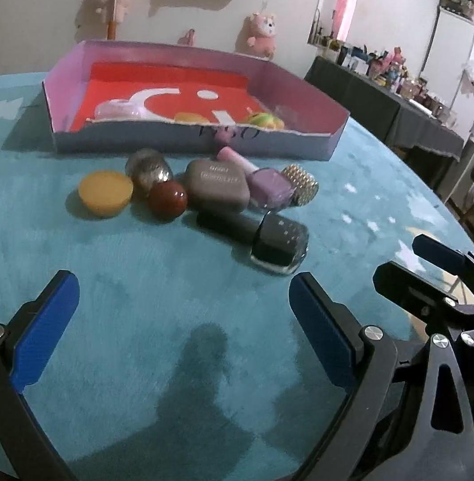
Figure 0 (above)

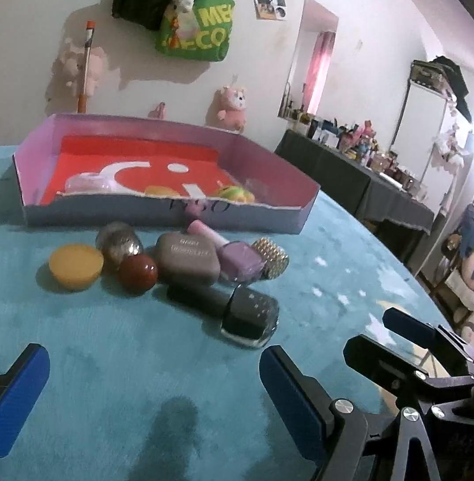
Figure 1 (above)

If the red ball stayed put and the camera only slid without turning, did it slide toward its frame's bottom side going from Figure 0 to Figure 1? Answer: no
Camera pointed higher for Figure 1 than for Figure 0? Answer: yes
